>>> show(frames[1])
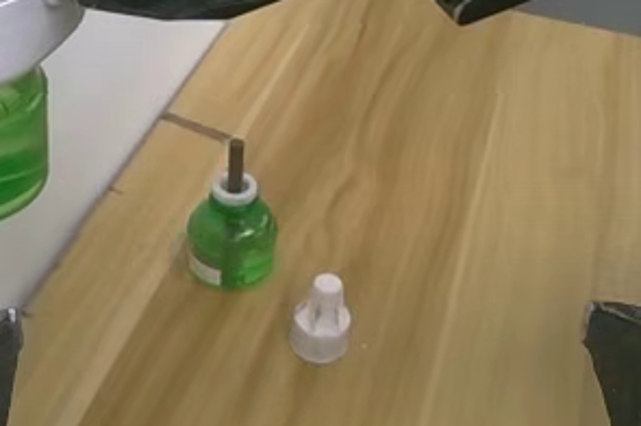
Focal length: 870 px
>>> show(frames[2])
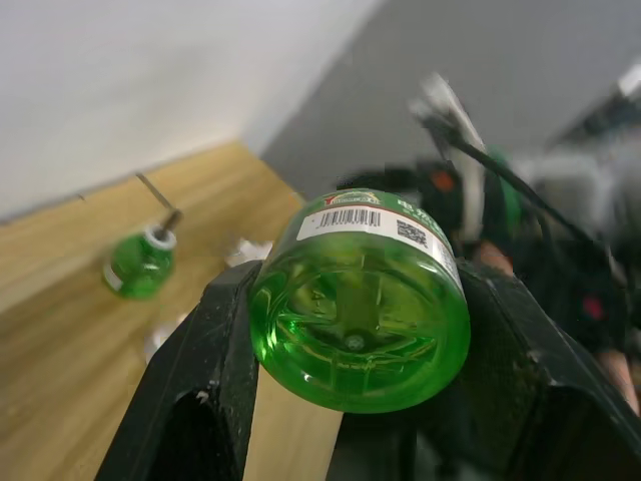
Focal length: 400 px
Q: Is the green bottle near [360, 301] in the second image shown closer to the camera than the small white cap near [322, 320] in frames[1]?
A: Yep
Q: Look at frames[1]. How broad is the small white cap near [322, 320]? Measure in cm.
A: 2.6 centimeters
